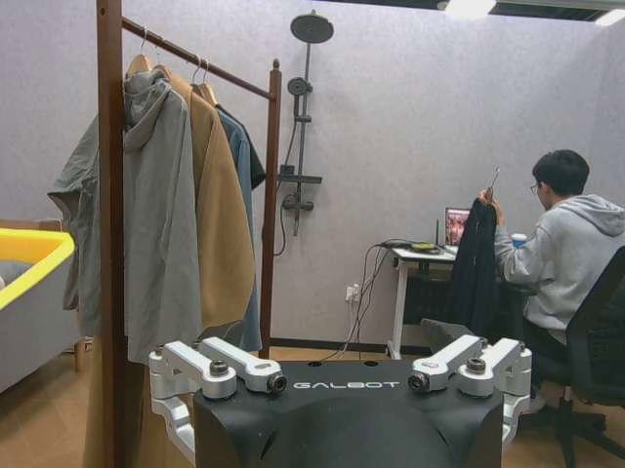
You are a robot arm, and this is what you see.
which one closer to camera, the dark garment @ column 476, row 264 or the spot at column 327, row 93? Format: JSON -> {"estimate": "dark garment @ column 476, row 264"}
Depth estimate for the spot at column 57, row 71, please. I need it in meters. Format: JSON -> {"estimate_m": 2.33}
Straight-line distance, the dark garment @ column 476, row 264 to the spot at column 327, row 93? I need it in meters. Format: JSON -> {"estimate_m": 1.39}
Could you estimate how far the spot at column 331, row 254 is from the camera? I need it in meters. Format: JSON -> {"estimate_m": 2.48}
Tell me how far into the scene the spot at column 409, row 51 sits, measured from the camera. I need it in meters. Format: JSON -> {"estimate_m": 2.32}
With the spot at column 501, row 329 as zero, what's the depth of the spot at column 223, row 38? I need it in meters. Format: JSON -> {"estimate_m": 0.66}
